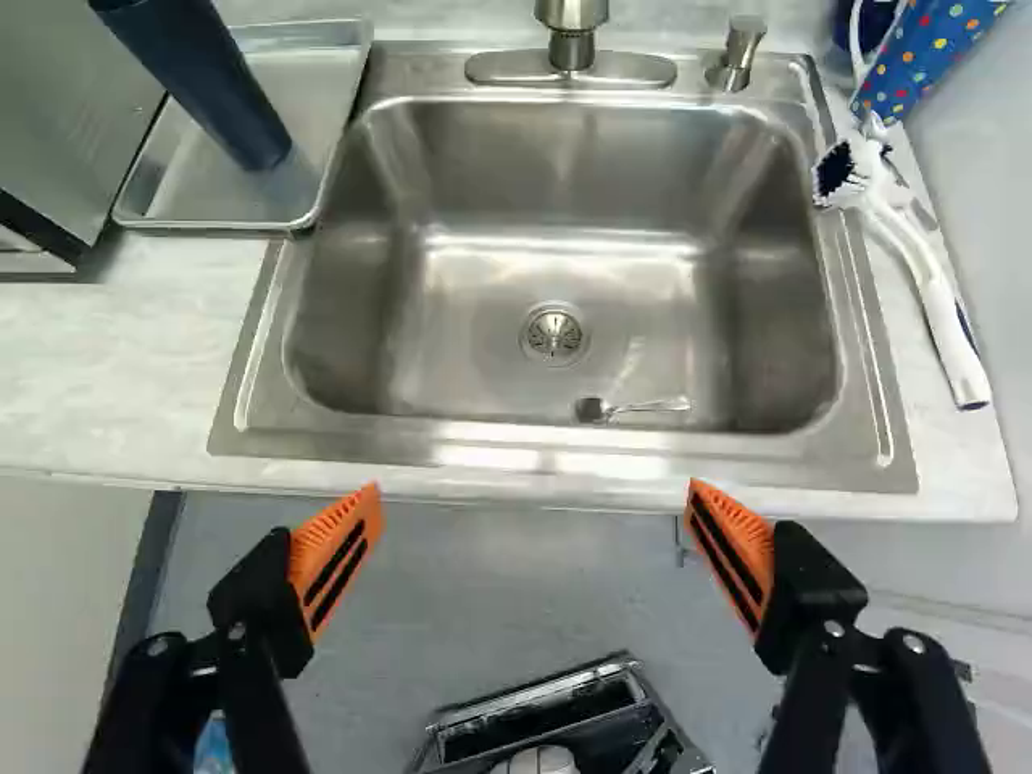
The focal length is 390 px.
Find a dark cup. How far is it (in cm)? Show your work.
Location: (208, 79)
Opposite edges: (170, 95), (233, 37)
Span in pixels = sqrt((233 - 170)^2 + (95 - 37)^2) = 86 px
Actual span ≈ 7.7 cm
Depth = focal length * actual span / span in pixels = 390 * 7.7 / 86 = 34.9 cm
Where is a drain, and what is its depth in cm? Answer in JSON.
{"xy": [555, 334], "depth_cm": 60.6}
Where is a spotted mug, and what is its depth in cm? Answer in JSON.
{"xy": [948, 49], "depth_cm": 34.5}
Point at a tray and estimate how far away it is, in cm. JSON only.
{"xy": [316, 97], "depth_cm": 45.8}
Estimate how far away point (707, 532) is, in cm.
16.0
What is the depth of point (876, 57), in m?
0.39
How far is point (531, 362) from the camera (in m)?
0.59
